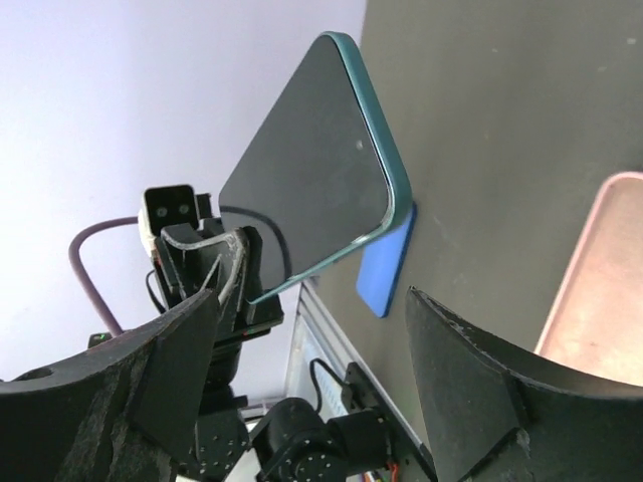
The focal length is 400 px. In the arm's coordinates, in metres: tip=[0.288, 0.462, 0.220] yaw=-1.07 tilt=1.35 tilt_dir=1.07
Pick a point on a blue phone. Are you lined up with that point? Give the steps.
Blue phone: at (319, 185)
Spot straight below the gripper: (626, 293)
Error right in the picture ≈ 0.009 m, ignoring height (the point only appears left of the landing spot because of the viewpoint)
Error up in the picture ≈ 0.041 m
Picture right, in the arm's axes = (cos(yaw), sin(yaw)) = (cos(-1.07), sin(-1.07)) = (0.480, -0.877)
Picture up, in the arm's axes = (-sin(yaw), cos(yaw)) = (0.877, 0.480)
Move = error right × picture right + error up × picture up = 0.009 × (0.480, -0.877) + 0.041 × (0.877, 0.480) = (0.040, 0.012) m
New position = tip + move = (0.288, 0.462) + (0.040, 0.012) = (0.328, 0.474) m
Length of the move = √(0.040² + 0.012²) = 0.042 m
Lined up (within 0.02 m)? 0.042 ≥ 0.02, so no
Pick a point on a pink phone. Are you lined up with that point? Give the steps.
Pink phone: at (593, 333)
Spot straight below the gripper: (626, 293)
Error right in the picture ≈ -0.020 m
Error up in the picture ≈ -0.027 m
Picture right, in the arm's axes = (cos(yaw), sin(yaw)) = (cos(-1.07), sin(-1.07)) = (0.480, -0.877)
Picture up, in the arm's axes = (-sin(yaw), cos(yaw)) = (0.877, 0.480)
Move = error right × picture right + error up × picture up = -0.020 × (0.480, -0.877) + (-0.027) × (0.877, 0.480) = (-0.033, 0.005) m
New position = tip + move = (0.288, 0.462) + (-0.033, 0.005) = (0.255, 0.467) m
Length of the move = √((-0.033)² + 0.005²) = 0.033 m
Lined up (within 0.02 m)? 0.033 ≥ 0.02, so no
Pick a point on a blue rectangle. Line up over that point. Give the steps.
Blue rectangle: at (383, 260)
Spot straight below the gripper: (626, 293)
Error right in the picture ≈ -0.253 m
Error up in the picture ≈ 0.030 m
Picture right, in the arm's axes = (cos(yaw), sin(yaw)) = (cos(-1.07), sin(-1.07)) = (0.480, -0.877)
Picture up, in the arm's axes = (-sin(yaw), cos(yaw)) = (0.877, 0.480)
Move = error right × picture right + error up × picture up = -0.253 × (0.480, -0.877) + 0.030 × (0.877, 0.480) = (-0.095, 0.236) m
New position = tip + move = (0.288, 0.462) + (-0.095, 0.236) = (0.193, 0.698) m
Length of the move = √((-0.095)² + 0.236²) = 0.254 m
Already lined up (within 0.02 m)? 0.254 ≥ 0.02, so no
